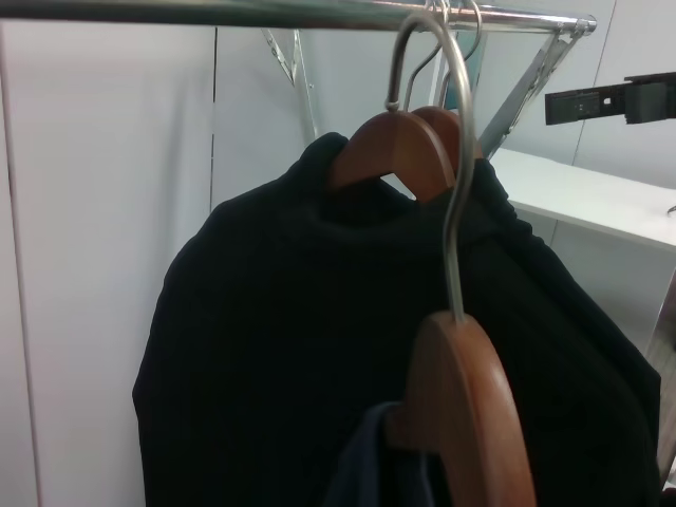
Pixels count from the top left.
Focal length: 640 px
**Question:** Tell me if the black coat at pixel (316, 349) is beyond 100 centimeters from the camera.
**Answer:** no

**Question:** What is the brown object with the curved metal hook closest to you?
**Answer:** A clothes hanger

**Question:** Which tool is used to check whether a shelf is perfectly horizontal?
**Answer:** A spirit level

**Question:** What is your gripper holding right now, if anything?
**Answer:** Nothing that can be seen

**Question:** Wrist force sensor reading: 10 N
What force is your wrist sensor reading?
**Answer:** My wrist sensor is reading 10 N.

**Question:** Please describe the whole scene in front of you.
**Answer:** A metal rail runs across the top of the view, with brown hangers and dark clothing below it. A large black garment fills much of the middle, and part of a dark blue one shows near the bottom. Behind them are pale panels and a white shelf on the right.

